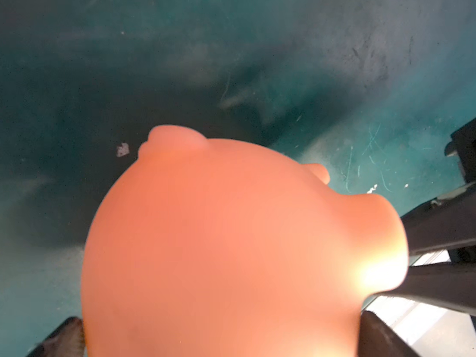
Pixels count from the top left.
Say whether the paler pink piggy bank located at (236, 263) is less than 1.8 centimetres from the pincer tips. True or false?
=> False.
